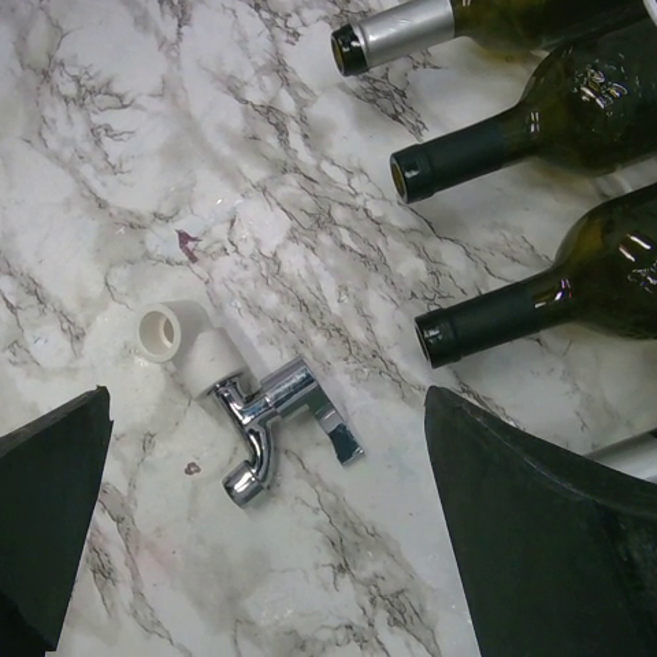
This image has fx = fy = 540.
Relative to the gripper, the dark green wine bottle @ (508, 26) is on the right.
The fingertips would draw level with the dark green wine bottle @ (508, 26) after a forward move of 25.0cm.
